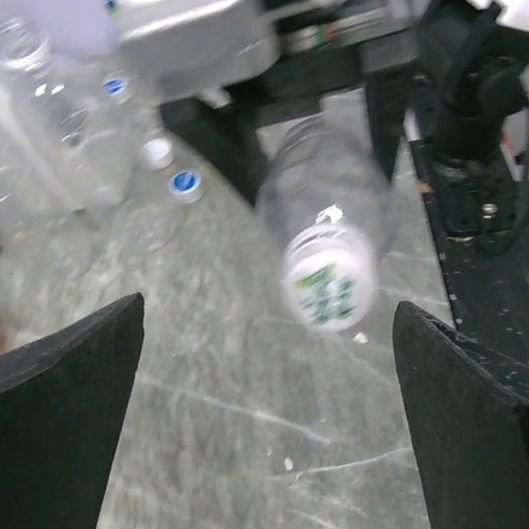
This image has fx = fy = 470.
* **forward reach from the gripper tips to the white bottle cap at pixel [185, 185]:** 0.26 metres.
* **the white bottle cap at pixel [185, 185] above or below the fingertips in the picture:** Above.
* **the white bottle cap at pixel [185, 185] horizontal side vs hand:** Left.
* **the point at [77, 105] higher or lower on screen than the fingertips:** Higher.
